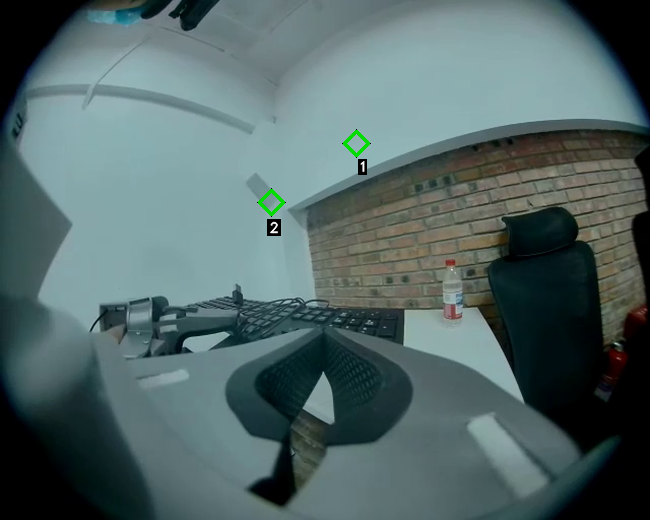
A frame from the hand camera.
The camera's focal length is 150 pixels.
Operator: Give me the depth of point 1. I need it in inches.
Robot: 27.3 inches
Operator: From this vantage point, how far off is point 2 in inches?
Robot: 43.3 inches
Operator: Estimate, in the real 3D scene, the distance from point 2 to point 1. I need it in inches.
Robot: 28.7 inches
